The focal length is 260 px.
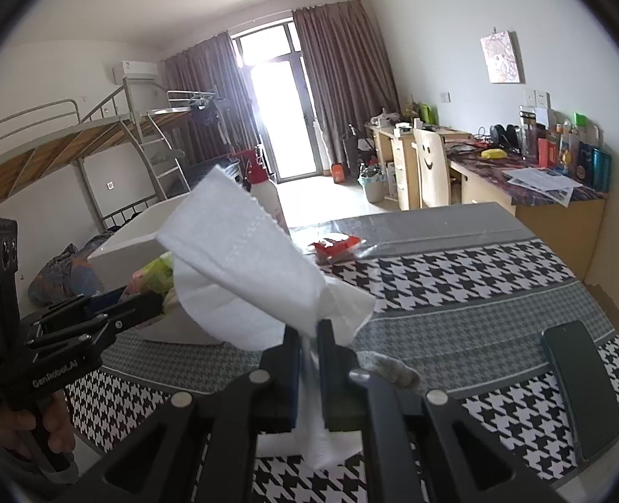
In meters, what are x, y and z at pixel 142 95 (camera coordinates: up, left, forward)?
(2.282, 2.387, 2.556)

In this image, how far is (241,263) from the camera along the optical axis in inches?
3.69

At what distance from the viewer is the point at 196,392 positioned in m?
0.235

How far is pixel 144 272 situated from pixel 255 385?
140 mm

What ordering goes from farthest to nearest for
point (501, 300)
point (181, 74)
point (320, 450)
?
point (181, 74)
point (501, 300)
point (320, 450)

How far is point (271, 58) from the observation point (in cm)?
297.9

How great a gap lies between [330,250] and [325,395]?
0.329m

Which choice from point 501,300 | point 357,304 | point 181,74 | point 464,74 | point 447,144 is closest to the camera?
point 357,304

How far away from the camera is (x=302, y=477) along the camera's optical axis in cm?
14.3

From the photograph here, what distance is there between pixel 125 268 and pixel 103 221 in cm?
265.4

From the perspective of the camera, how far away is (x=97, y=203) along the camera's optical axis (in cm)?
197.2

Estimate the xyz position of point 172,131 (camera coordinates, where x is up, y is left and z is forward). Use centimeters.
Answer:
(191.8, 215.2, 327.8)

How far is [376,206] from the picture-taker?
96.57 inches

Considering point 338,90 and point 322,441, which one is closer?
point 322,441

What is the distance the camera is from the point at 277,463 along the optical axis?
0.515ft

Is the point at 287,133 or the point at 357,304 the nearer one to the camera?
the point at 357,304

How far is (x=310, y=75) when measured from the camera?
9.766ft

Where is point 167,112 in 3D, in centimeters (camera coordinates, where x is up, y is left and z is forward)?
(137.1, 137.5, 192.7)

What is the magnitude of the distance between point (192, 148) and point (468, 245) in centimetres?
420.2

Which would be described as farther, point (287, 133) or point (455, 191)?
point (287, 133)

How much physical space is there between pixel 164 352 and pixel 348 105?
3.668 m

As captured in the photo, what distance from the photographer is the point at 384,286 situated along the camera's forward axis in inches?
12.85

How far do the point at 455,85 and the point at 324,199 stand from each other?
1875 mm
